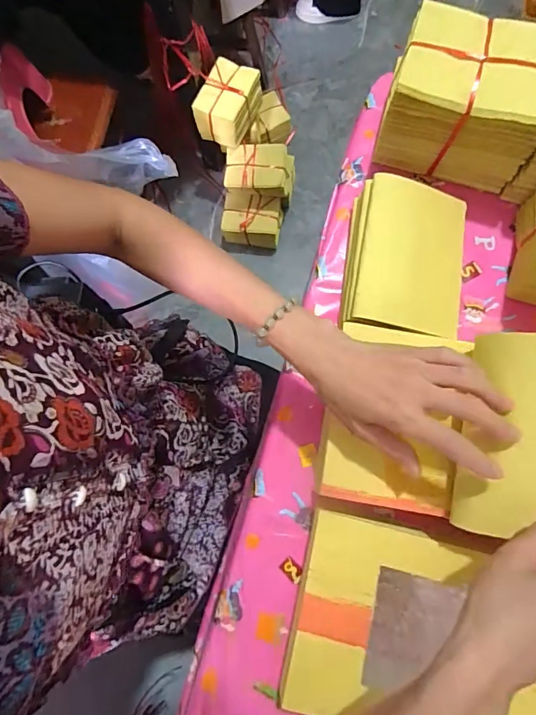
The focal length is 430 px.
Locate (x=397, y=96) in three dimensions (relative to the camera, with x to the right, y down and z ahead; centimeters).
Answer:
(13.2, -26.7, 39.0)

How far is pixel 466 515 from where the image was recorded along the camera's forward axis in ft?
1.193

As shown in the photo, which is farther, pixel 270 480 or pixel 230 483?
pixel 230 483

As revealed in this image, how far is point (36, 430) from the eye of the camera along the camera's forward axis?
0.261 m

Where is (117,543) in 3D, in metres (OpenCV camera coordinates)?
(-0.112, 0.135, 0.350)

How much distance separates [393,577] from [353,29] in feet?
5.452

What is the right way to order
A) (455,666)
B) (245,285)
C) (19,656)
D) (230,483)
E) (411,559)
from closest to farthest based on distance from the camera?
1. (19,656)
2. (455,666)
3. (245,285)
4. (411,559)
5. (230,483)

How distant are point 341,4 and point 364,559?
5.846 feet

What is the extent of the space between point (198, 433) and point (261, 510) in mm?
154

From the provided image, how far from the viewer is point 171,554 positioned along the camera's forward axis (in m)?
0.524

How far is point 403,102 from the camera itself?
39.6cm

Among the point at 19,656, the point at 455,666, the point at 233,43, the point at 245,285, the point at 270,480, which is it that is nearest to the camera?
the point at 19,656

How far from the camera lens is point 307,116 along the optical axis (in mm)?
1353

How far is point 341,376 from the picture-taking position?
0.343m

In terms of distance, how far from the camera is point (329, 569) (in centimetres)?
41.2

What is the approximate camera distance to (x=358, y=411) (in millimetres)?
340

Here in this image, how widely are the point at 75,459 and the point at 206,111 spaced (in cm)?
97.5

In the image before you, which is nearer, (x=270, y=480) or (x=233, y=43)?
(x=270, y=480)

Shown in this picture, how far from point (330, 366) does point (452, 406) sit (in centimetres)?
9.6

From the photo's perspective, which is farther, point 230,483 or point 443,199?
point 230,483

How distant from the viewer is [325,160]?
1.270 metres

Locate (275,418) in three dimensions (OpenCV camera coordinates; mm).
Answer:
(10, 58, 475)

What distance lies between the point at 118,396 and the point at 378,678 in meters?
0.325
